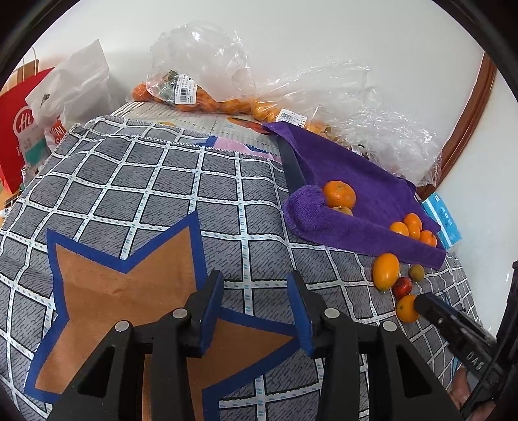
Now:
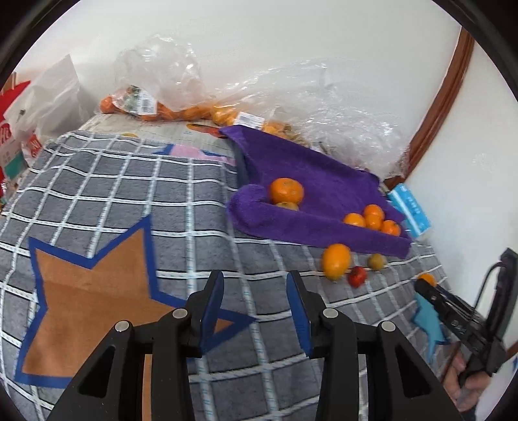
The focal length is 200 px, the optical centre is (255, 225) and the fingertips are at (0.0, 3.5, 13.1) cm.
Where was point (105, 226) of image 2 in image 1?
[142, 222]
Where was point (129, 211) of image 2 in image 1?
[170, 206]
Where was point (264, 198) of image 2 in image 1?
[324, 201]
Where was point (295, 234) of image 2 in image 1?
[351, 241]
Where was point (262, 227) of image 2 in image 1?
[319, 232]
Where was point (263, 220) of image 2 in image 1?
[321, 224]
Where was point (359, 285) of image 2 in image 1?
[402, 297]
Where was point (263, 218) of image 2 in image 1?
[321, 223]
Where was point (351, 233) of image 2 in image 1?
[398, 242]
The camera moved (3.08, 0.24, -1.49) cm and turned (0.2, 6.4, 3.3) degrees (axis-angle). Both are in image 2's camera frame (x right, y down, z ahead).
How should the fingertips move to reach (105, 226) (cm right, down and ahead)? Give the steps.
Same point in image 1: (142, 222)
Lens distortion: too large to triangulate
Depth ≈ 13.4 cm
Right of the camera ≈ -12.7 cm
Down from the camera ≈ 0.1 cm
Offset = (right, down, depth) - fingertips = (-12.7, 0.1, 13.4) - (0.0, 3.5, 13.1) = (-12.7, -3.4, 0.3) cm
Is that point where the fingertips would close? no
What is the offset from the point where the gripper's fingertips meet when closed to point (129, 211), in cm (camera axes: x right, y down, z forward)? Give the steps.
Same point in image 1: (170, 206)
Lens distortion: too large to triangulate
Depth ≈ 15.6 cm
Right of the camera ≈ -11.5 cm
Down from the camera ≈ -1.2 cm
Offset = (right, down, depth) - fingertips = (-11.5, -1.2, 15.6) - (0.0, 3.5, 13.1) = (-11.5, -4.7, 2.5) cm
Is that point where the fingertips would close? no
